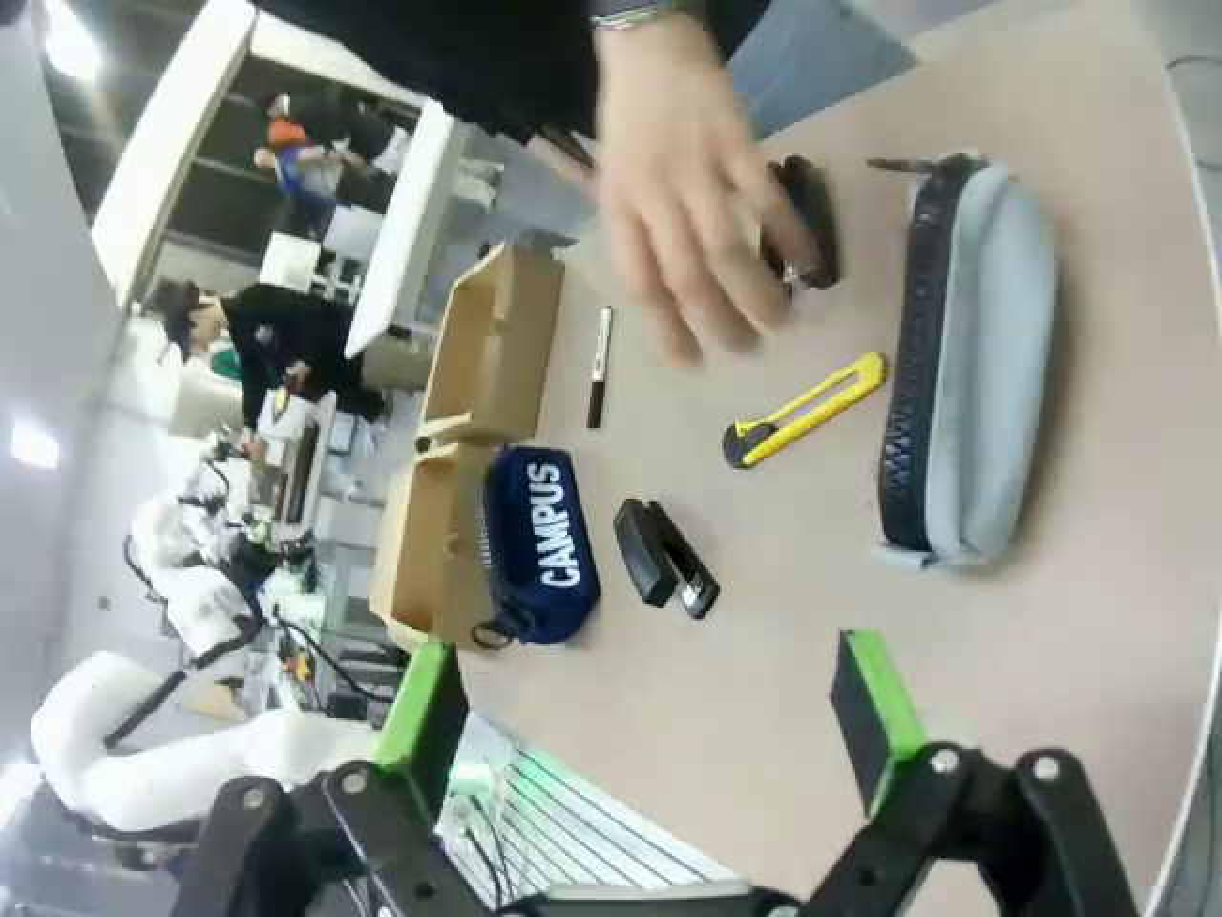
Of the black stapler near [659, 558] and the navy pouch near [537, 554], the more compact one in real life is the black stapler.
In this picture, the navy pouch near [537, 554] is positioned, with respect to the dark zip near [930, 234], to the left.
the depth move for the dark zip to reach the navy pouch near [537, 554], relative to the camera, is farther
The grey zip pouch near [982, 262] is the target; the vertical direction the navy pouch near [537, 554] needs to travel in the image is up.
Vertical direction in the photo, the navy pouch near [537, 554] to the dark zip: up.
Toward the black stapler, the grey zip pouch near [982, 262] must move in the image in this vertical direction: down.
